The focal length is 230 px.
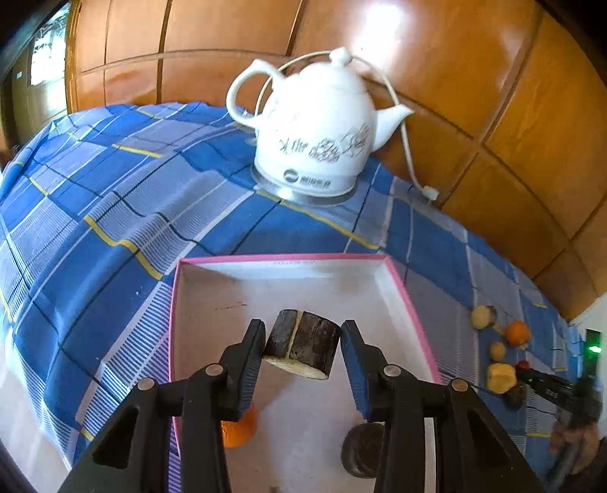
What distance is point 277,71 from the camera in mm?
206

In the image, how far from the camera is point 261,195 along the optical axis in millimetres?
274

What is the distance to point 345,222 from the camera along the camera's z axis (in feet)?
0.917

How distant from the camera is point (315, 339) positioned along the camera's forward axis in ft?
0.327

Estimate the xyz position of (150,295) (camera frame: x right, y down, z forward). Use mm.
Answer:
(-129, 26, 168)

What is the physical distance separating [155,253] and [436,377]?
268 millimetres

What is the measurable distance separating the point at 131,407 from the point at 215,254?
6.61 inches

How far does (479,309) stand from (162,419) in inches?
13.06

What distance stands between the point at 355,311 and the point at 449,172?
361 mm

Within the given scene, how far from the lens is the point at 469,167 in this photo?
334 millimetres

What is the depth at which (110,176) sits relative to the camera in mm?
242

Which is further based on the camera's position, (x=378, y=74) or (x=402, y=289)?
(x=378, y=74)

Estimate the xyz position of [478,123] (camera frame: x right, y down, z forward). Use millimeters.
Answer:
(317, -253, 266)

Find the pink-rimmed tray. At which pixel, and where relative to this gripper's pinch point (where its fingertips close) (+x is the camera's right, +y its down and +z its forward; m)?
(394, 283), offset (0.087, -0.017, 0.075)

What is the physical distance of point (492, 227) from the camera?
384 mm

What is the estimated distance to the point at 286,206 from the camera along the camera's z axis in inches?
10.73

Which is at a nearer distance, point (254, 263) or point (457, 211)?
point (254, 263)

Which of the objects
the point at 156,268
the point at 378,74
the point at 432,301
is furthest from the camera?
the point at 378,74
